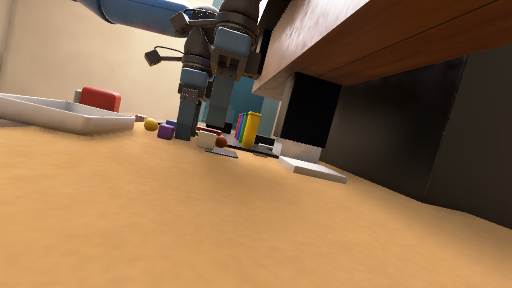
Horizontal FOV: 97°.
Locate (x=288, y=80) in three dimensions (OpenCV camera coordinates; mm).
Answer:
(83, -162, 576)

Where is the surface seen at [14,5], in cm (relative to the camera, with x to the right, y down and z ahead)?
(-188.4, -108.1, 176.1)

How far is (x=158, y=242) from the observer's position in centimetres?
9.5

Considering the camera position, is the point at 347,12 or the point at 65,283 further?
the point at 347,12

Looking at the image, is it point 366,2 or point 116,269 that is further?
point 366,2

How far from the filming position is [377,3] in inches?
8.97

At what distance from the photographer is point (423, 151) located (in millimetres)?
420

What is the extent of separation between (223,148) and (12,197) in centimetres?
36.6

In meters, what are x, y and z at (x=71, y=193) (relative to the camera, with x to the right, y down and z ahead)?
(-0.096, 0.026, 0.118)

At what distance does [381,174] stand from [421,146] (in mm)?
107

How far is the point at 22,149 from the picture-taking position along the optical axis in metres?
0.16

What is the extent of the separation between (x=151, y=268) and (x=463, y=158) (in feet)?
1.71

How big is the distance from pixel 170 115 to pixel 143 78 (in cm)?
38.3

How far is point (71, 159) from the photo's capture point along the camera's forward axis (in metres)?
0.17

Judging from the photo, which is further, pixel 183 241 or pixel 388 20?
pixel 388 20

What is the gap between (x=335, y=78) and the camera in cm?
50.6

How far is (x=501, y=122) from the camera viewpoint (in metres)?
0.41

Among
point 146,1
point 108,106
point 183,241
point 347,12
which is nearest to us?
point 183,241

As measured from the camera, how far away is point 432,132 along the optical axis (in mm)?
411

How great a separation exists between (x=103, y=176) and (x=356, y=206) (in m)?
0.24

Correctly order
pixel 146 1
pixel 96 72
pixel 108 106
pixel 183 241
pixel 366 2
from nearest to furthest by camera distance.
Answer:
1. pixel 183 241
2. pixel 366 2
3. pixel 146 1
4. pixel 108 106
5. pixel 96 72

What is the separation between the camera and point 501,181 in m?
0.42

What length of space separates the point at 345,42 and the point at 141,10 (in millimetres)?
391
